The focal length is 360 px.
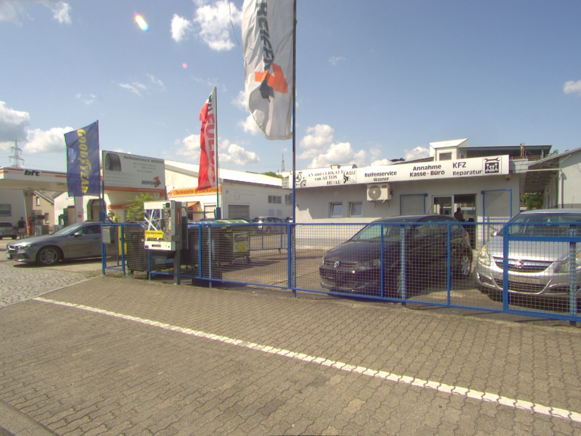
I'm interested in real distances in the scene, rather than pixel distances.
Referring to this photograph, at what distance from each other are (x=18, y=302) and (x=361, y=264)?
6264 mm

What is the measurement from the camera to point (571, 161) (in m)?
26.5

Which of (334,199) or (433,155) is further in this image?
(433,155)

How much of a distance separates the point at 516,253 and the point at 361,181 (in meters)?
9.76

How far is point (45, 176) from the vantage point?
26741 mm

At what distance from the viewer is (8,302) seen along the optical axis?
6.78m

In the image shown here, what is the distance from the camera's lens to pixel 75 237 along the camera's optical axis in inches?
501

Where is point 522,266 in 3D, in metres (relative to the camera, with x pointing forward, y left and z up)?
(5.13, -3.44, -0.69)

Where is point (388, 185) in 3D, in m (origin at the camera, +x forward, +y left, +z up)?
(14.30, -3.98, 1.25)

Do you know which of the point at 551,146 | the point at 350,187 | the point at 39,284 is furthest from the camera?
the point at 551,146

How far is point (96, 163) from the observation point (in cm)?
1762

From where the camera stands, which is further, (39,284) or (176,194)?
(176,194)

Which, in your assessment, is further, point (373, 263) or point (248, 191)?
point (248, 191)

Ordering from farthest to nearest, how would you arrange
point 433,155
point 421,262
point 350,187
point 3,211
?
point 433,155 → point 3,211 → point 350,187 → point 421,262

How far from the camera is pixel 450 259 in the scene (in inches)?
189

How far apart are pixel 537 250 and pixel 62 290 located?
340 inches

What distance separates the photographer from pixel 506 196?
12392 millimetres

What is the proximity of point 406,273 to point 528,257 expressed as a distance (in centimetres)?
181

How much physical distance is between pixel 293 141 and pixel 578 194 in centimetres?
2968

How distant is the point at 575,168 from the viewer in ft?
86.5

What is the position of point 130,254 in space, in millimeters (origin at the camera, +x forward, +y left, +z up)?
(9074, 3972, -869)

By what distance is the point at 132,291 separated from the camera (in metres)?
7.18

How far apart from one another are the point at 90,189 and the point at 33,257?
20.8 ft
